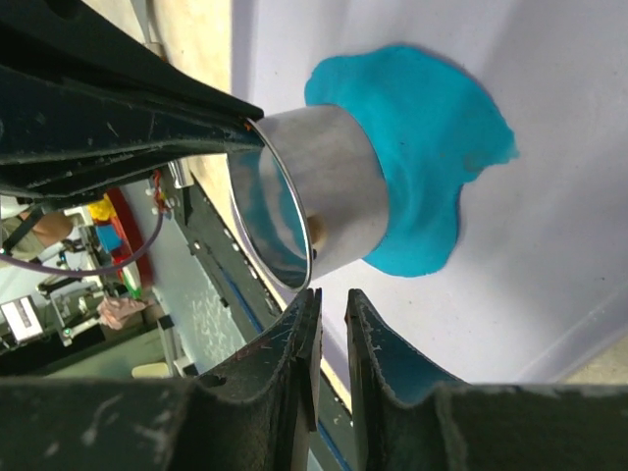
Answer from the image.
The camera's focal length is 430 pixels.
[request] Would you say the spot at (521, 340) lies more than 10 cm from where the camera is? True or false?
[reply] true
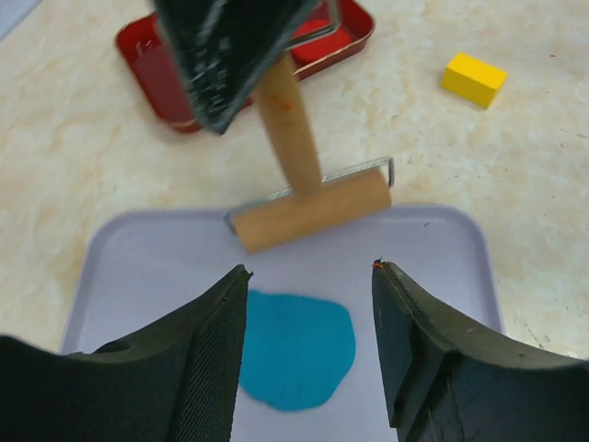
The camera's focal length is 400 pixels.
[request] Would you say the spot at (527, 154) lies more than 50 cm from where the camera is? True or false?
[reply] false
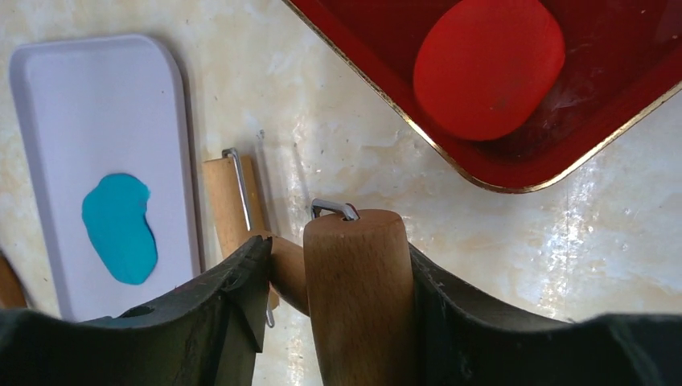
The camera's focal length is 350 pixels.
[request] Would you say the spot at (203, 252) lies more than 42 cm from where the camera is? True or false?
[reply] false
